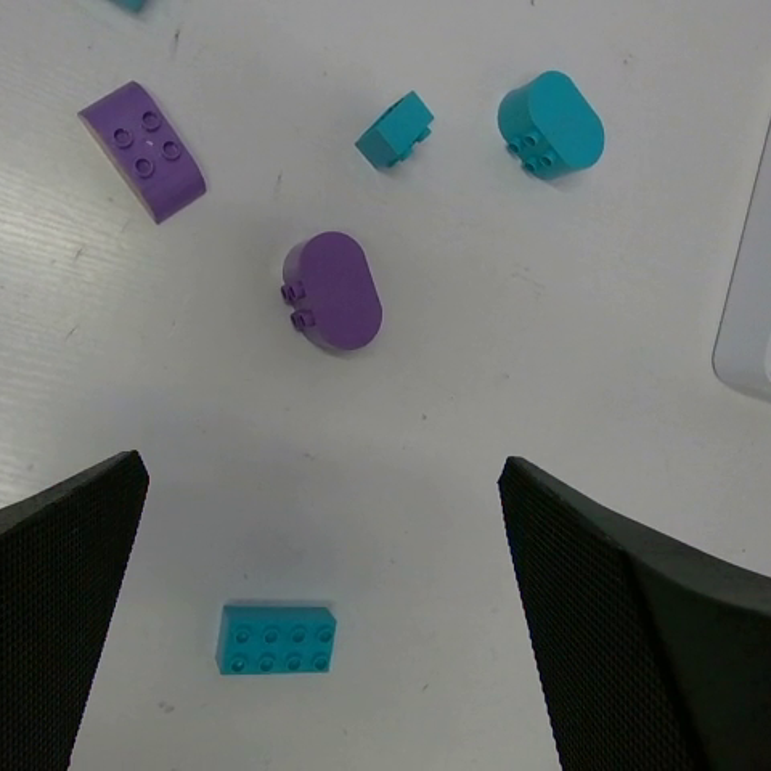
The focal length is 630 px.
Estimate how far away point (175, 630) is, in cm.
34.3
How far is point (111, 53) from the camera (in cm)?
30.5
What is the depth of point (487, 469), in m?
0.41
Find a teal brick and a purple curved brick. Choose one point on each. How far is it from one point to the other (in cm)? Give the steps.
Teal brick: pixel (275, 636), depth ≈ 34.4 cm
Purple curved brick: pixel (146, 151), depth ≈ 29.8 cm
Gap in the image plane ≈ 25.5 cm
Depth gap = 34.4 - 29.8 = 4.6 cm
Total distance = √(gap in the image plane² + depth gap²) = √(25.5² + 4.6²) = 25.9 cm
